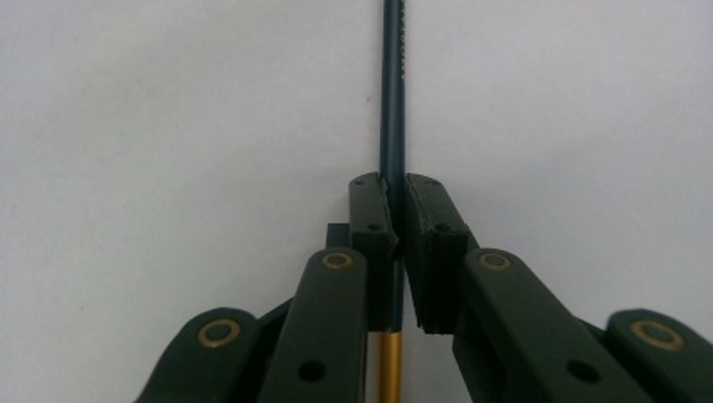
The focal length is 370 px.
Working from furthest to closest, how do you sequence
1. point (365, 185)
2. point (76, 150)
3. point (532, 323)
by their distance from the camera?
point (76, 150), point (365, 185), point (532, 323)

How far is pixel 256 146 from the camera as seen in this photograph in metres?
0.115

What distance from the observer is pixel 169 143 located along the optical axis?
4.54 inches

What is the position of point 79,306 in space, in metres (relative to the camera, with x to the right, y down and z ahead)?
(-0.092, 0.035, 0.120)

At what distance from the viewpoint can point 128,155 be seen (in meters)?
0.116

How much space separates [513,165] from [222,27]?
0.099 metres

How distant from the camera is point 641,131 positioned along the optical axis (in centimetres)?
11.1

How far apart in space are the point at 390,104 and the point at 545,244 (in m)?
0.066

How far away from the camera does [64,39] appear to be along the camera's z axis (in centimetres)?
11.3

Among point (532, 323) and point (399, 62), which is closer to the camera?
point (532, 323)

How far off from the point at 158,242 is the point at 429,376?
10.0cm

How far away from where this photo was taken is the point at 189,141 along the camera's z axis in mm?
115

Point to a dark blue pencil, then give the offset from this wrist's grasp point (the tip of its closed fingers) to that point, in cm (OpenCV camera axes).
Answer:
(392, 83), offset (0.1, -3.8, -0.2)

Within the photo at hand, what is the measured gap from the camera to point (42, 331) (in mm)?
121

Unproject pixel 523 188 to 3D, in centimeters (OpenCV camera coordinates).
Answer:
(5.2, -0.4, 11.3)

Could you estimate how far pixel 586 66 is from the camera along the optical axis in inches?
4.31

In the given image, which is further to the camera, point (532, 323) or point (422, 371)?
point (422, 371)
